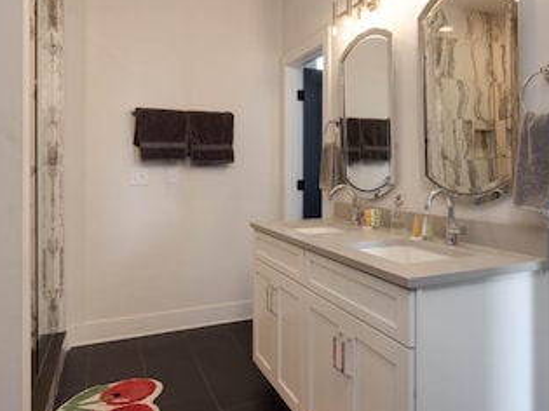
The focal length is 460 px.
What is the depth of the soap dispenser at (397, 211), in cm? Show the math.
Edges: (397, 192), (398, 229)
Real size ≈ 18.5 cm
Size in pixels = sqrt((398 - 397)^2 + (229 - 192)^2) = 37 px
Distance = focal length * real size / size in pixels = 460 * 18.5 / 37 = 230.0 cm
